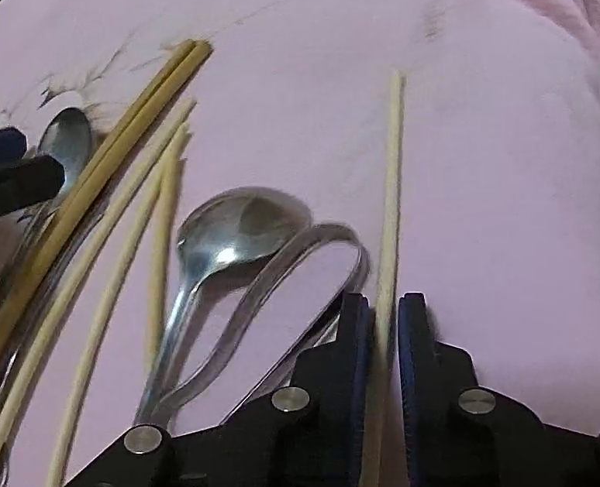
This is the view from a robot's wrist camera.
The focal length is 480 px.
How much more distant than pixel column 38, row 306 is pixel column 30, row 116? 0.060 meters, approximately.
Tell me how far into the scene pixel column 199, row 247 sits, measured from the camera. The depth is 0.152 meters.
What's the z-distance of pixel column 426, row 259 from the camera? 0.137 meters, roughly.
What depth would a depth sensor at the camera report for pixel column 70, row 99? It's roughly 0.227 meters from the lens.
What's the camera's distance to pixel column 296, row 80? About 0.194 meters.
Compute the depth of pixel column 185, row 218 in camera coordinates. About 0.171 meters from the camera.
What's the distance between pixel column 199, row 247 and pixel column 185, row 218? ~0.023 meters
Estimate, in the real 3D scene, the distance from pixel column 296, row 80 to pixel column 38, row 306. ~0.143 meters
